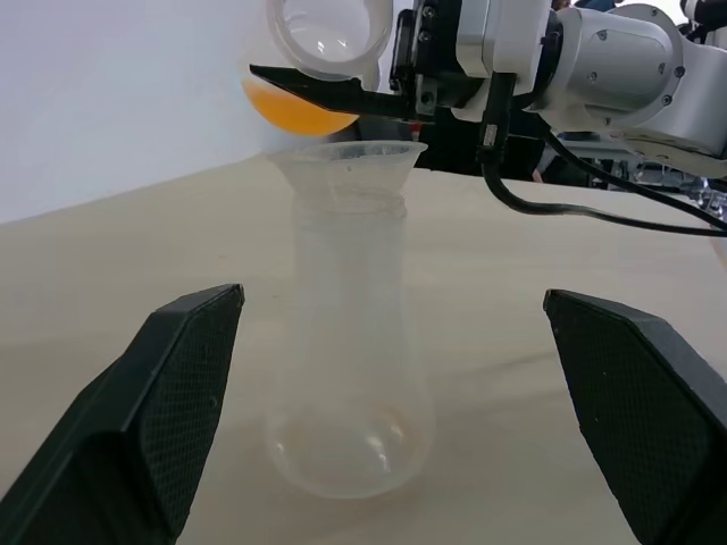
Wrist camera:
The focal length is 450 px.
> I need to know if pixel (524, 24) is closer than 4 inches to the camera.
No
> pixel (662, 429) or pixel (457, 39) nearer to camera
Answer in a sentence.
Checking pixel (662, 429) against pixel (457, 39), the one with less depth is pixel (662, 429).
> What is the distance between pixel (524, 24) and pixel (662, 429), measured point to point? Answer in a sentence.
distance from pixel (524, 24) to pixel (662, 429) is roughly 5.9 inches
